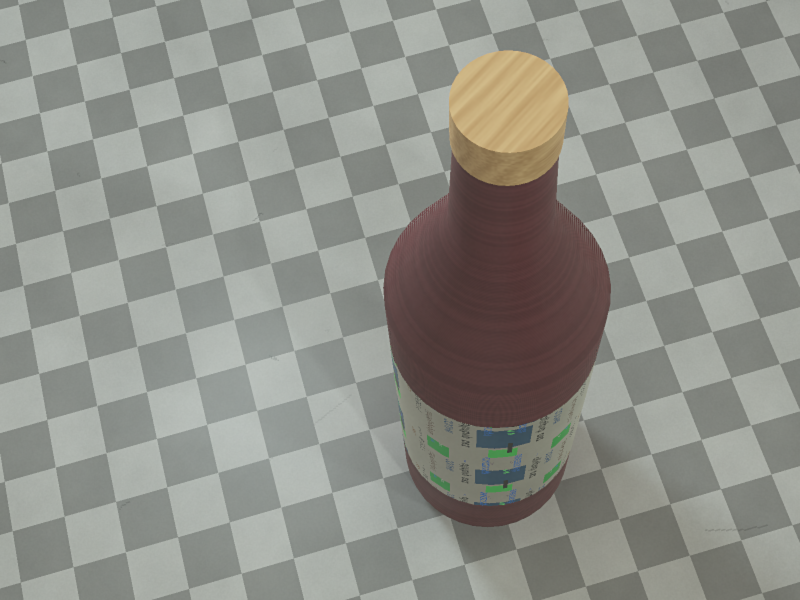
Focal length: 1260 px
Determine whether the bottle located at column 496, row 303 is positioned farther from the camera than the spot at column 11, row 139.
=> No
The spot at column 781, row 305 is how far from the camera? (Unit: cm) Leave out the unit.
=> 61.5
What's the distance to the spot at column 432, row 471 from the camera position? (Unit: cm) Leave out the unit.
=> 52.3
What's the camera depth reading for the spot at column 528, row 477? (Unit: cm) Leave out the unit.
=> 51.1
